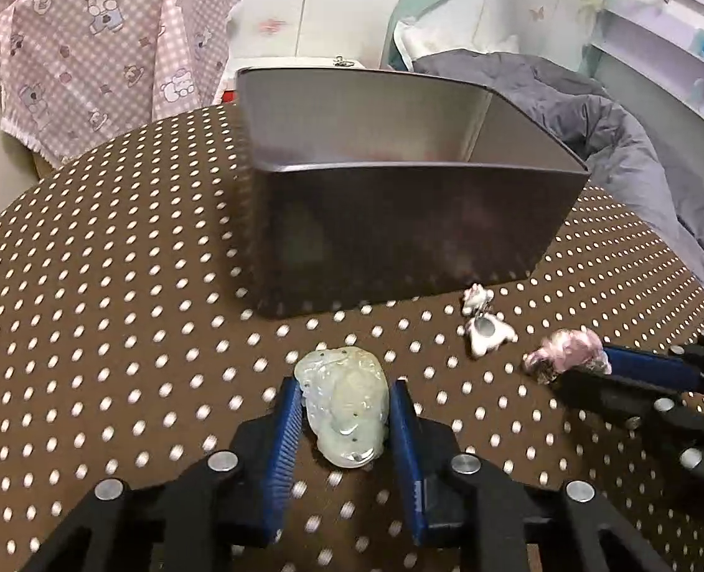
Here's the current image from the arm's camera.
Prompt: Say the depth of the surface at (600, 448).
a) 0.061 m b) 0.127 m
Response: b) 0.127 m

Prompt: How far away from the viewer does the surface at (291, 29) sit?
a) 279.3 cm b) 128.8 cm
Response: b) 128.8 cm

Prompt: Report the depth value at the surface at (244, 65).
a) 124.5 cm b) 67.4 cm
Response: a) 124.5 cm

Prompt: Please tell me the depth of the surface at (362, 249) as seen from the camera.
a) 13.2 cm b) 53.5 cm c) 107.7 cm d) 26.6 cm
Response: a) 13.2 cm

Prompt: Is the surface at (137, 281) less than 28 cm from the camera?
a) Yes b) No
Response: a) Yes

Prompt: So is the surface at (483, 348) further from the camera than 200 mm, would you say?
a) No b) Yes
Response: a) No

